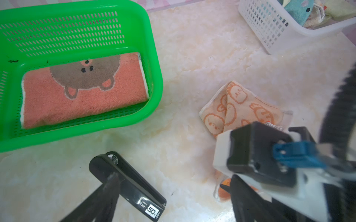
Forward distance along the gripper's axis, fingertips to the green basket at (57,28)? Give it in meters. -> Approx. 0.265 meters.
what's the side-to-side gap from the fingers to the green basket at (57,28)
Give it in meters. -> 0.254 meters to the left.
